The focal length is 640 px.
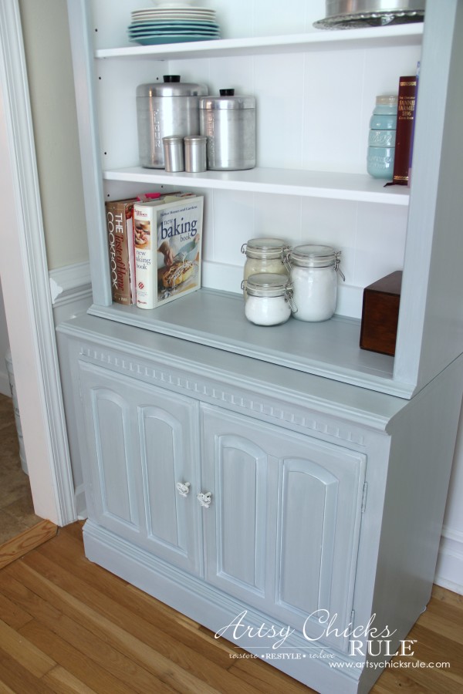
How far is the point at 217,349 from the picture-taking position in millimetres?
1583

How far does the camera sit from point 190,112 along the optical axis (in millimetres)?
1726

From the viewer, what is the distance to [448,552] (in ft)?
6.29

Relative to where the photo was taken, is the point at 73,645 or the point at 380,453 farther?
the point at 73,645

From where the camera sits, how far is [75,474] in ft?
7.14

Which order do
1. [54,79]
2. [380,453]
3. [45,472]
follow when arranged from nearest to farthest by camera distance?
[380,453] < [54,79] < [45,472]

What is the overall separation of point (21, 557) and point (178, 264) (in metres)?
1.09

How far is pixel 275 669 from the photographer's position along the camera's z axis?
5.49 feet

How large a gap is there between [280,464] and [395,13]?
3.16ft

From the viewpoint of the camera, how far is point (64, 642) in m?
1.76

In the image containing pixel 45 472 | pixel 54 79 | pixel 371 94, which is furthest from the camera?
pixel 45 472

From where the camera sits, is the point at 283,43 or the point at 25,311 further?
the point at 25,311

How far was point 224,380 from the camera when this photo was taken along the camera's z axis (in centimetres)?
146

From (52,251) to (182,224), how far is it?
42 cm

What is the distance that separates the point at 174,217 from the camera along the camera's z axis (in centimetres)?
179

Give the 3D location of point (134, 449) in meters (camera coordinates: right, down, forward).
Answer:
(-0.27, 0.29, 1.79)

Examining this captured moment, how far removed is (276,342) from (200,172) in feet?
1.66

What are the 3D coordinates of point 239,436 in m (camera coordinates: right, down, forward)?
(0.02, 0.22, 1.53)

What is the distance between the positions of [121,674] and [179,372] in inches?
31.9

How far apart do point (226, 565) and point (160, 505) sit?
0.25 m

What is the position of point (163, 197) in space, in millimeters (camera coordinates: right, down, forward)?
(-198, -432, 1839)

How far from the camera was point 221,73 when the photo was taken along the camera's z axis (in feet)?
5.82

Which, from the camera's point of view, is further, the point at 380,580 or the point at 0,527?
the point at 0,527
